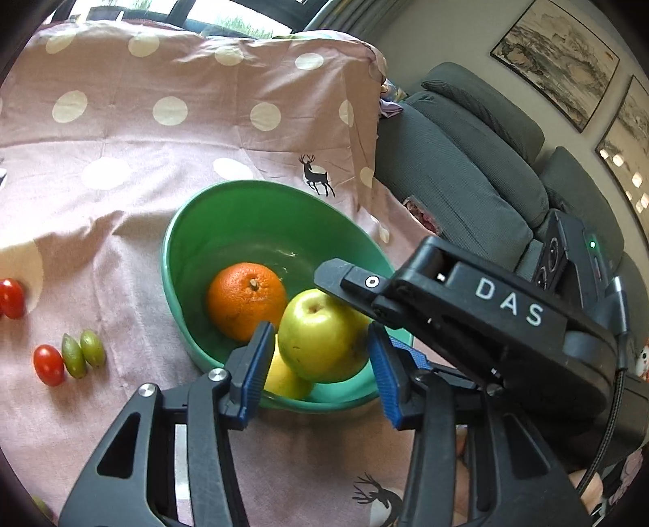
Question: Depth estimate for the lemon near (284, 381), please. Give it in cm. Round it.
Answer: Depth: 14 cm.

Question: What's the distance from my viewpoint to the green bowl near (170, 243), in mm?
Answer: 120 mm, roughly.

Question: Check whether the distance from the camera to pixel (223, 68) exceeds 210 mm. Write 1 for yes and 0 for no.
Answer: 1

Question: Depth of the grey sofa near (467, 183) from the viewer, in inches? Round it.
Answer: About 24 in.

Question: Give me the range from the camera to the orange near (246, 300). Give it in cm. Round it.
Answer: I'd say 16 cm.

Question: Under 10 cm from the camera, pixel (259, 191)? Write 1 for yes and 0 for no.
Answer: 0

